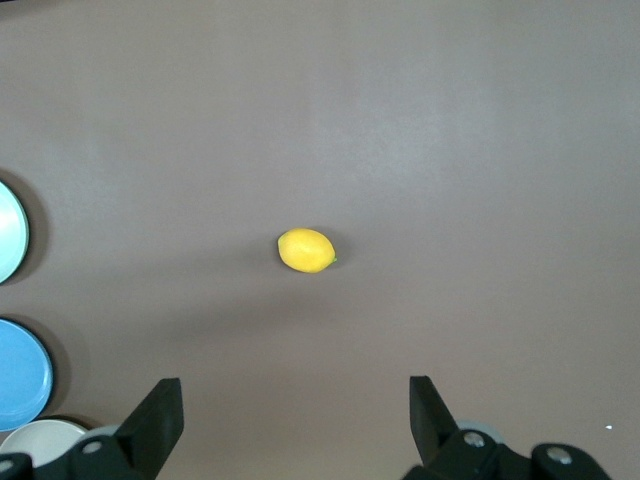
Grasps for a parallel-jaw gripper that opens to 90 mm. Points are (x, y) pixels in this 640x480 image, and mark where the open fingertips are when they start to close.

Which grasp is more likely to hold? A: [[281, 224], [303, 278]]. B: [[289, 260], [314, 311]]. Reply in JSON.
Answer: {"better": "A", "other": "finger_hits_object"}

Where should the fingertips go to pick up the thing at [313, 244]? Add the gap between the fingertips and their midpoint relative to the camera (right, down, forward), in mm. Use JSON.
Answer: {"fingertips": [[307, 221], [307, 275]], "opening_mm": 83, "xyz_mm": [-23, 11, 587]}

